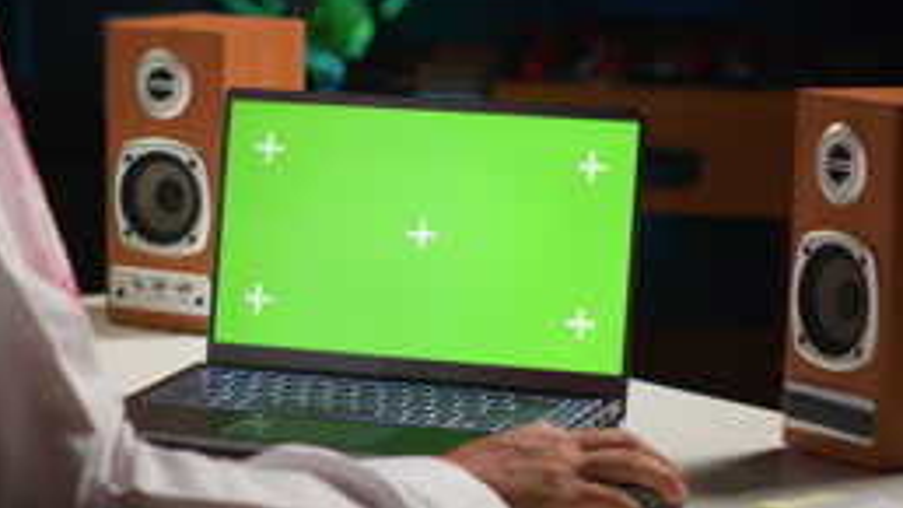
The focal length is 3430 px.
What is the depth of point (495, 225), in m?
2.545
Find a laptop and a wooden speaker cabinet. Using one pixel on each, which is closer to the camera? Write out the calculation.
Laptop: pixel (411, 275), depth ≈ 257.0 cm
Wooden speaker cabinet: pixel (176, 152), depth ≈ 287.2 cm
Comparison: 257.0 < 287.2
Answer: laptop
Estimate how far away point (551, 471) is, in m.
2.176
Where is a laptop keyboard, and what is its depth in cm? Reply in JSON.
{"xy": [372, 401], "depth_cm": 250.4}
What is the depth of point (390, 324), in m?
2.572
